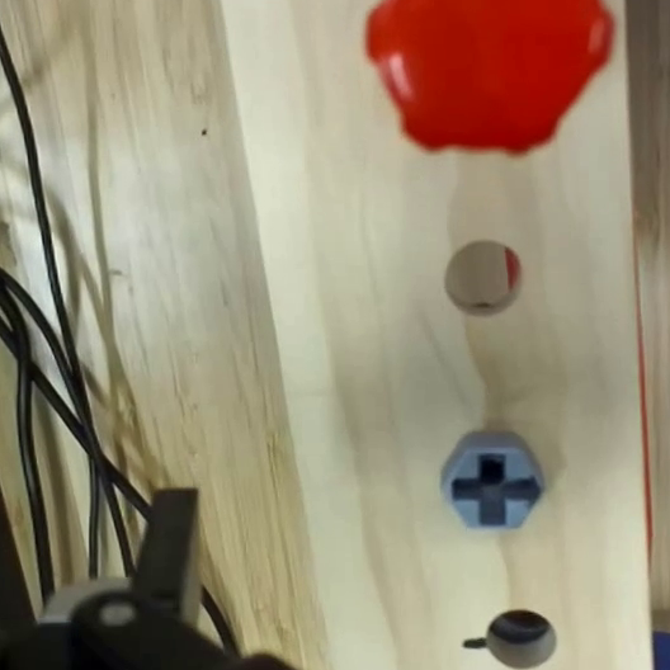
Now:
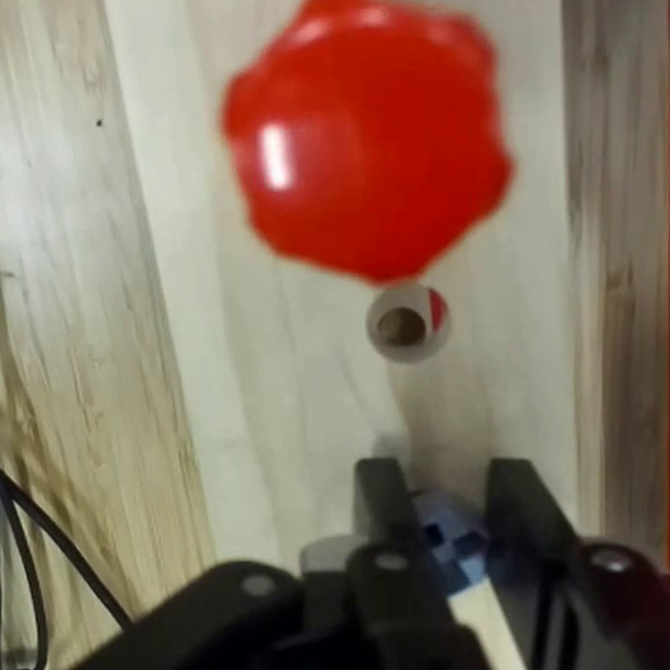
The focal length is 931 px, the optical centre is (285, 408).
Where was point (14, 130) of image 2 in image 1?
[128, 140]
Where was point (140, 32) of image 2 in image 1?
[250, 19]
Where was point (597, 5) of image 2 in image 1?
out of view
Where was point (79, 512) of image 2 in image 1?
hidden
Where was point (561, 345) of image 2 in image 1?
[627, 301]
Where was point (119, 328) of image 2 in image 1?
[216, 323]
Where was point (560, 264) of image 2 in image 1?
[626, 224]
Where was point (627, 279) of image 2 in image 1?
out of view
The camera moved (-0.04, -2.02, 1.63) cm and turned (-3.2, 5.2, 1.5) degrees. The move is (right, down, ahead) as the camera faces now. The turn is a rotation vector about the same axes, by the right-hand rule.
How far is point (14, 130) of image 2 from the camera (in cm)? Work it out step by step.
Same point in image 1: (128, 140)
Lens distortion: small
Without the rotation = (128, 140) rotated by (3.2, -5.2, -1.5) degrees = (28, 82)
Parallax in y = 82 - 130 = -48 px
Pixels from centre = 82 - 408 = -326 px
Depth = (focal length × move down - pixels from centre × move ahead) / parallax = (931 × (-2.02) - (-326) × 1.63) / (-48) = (-1880.62 - (-531.38)) / (-48) = -1349.24 / (-48) = 28.1 cm
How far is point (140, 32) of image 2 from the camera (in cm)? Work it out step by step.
Same point in image 1: (250, 19)
Lens distortion: small
Without the rotation = (250, 19) rotated by (3.2, -5.2, -1.5) degrees = (152, -45)
Parallax in y = -45 - 32 = -77 px
Pixels from centre = -45 - 408 = -453 px
Depth = (focal length × move down - pixels from centre × move ahead) / parallax = (931 × (-2.02) - (-453) × 1.63) / (-77) = (-1880.62 - (-738.39)) / (-77) = -1142.23 / (-77) = 14.8 cm
